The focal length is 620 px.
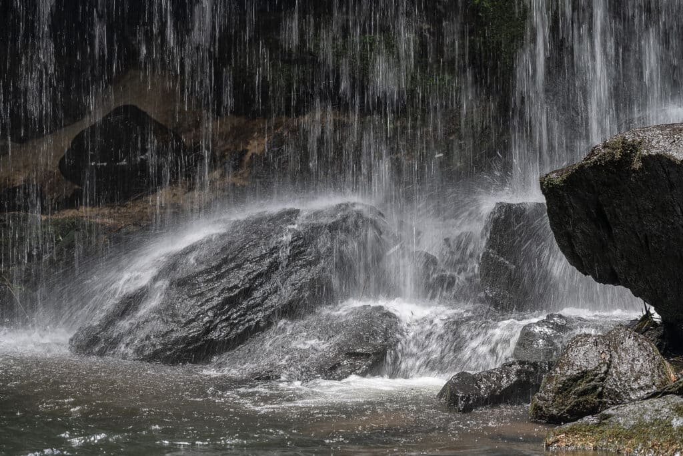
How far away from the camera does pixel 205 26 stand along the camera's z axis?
16797mm

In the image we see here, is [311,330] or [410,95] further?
[410,95]

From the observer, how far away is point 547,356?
710cm

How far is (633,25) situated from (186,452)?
45.7 ft

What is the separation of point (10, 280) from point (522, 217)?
440 inches

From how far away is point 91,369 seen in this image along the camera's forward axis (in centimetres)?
788

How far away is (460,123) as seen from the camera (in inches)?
582

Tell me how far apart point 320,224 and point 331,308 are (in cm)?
183

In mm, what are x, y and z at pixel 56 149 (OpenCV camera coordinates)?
(-7741, -2119, 16766)

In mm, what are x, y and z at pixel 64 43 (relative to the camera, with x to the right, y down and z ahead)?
(-7748, -5165, 17266)

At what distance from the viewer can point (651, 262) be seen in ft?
17.0

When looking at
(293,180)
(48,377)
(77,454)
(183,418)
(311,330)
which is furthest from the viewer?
(293,180)

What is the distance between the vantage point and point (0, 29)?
17.0m

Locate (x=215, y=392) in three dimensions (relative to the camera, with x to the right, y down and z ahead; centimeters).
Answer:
(-135, 176, 662)

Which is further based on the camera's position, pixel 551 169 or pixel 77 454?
pixel 551 169

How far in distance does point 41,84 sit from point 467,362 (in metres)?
15.2

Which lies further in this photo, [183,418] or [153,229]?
[153,229]

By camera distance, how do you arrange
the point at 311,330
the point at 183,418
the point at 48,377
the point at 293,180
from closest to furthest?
the point at 183,418 → the point at 48,377 → the point at 311,330 → the point at 293,180

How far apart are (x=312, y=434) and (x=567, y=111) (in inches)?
452

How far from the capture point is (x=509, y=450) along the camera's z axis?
403 centimetres

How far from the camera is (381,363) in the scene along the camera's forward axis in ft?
26.2

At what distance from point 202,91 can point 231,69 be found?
103 cm

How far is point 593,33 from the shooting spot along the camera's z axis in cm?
1405
